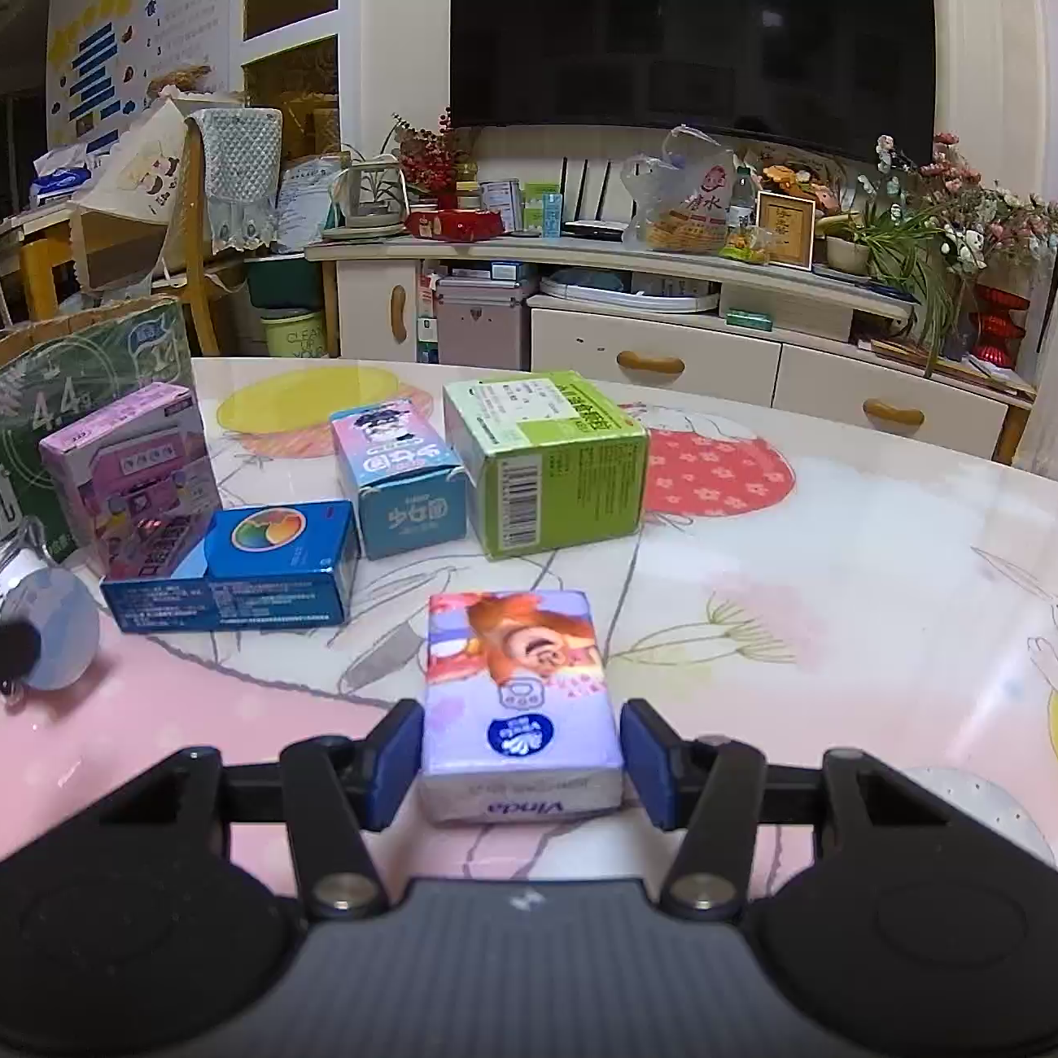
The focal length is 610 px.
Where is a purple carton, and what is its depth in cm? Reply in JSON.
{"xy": [522, 740], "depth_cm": 12.3}
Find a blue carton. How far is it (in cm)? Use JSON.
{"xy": [264, 567], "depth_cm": 19.8}
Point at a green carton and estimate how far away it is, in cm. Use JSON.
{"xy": [553, 456], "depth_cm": 22.2}
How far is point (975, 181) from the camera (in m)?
0.88
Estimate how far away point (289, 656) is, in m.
0.20
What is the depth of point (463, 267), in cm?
124.1
